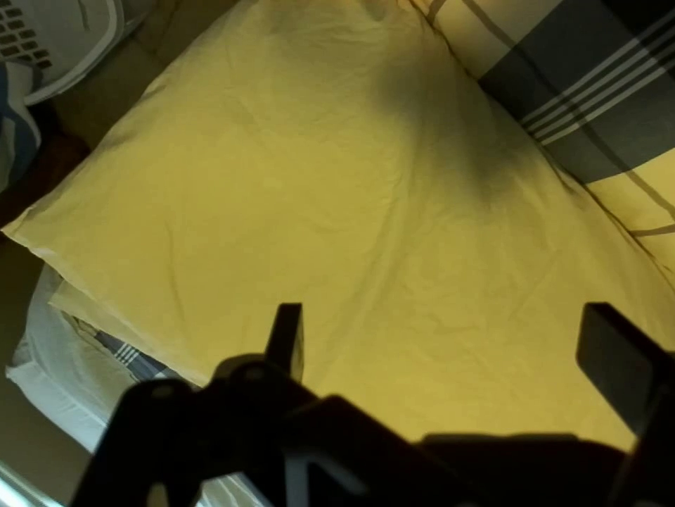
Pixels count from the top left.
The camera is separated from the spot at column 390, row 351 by 45.3 centimeters.
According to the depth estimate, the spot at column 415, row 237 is 46.8 centimeters from the camera.
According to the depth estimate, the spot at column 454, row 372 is 45.1 centimeters from the camera.
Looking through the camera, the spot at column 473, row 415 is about 44.8 centimeters away.
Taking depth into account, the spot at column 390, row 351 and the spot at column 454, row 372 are 5.9 centimeters apart.
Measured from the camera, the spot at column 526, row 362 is 45.3 centimeters away.
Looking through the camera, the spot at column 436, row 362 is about 45.1 centimeters away.
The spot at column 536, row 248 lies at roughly 47.7 centimeters from the camera.
